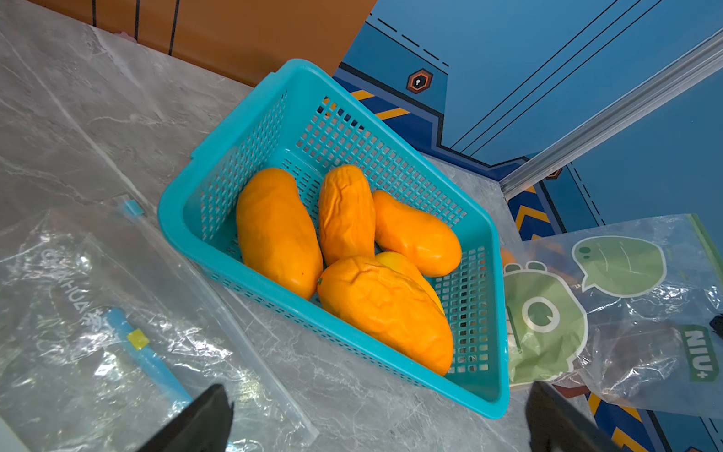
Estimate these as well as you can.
- How much distance lies between the point at [214, 235] and the point at [75, 206], point to point?
a. 3.7 centimetres b. 6.2 centimetres c. 10.4 centimetres
- c
- Measured from the camera, is the point at [430, 262] farther than the point at [496, 212]?
a. No b. Yes
- a
- Report the depth value at the point at [103, 47].
a. 34.5 centimetres b. 18.4 centimetres
- a
- How far do you reckon the point at [286, 131] is from the point at [103, 47]?
a. 19.8 centimetres b. 31.8 centimetres
- a
- Is the point at [75, 206] at a shallower depth than the point at [441, 291]?
a. Yes b. No
- a
- How far into the scene is the point at [286, 131], counting from the camera?
a. 26.3 centimetres b. 17.4 centimetres c. 39.6 centimetres d. 11.5 centimetres
- c
- Depth of the point at [214, 235] from the viewer?
a. 14.9 centimetres b. 7.2 centimetres c. 30.8 centimetres d. 63.9 centimetres
- c
- Report the point-to-point distance between the point at [496, 212] and the point at [441, 291].
a. 114.6 centimetres b. 64.0 centimetres c. 35.8 centimetres
- c
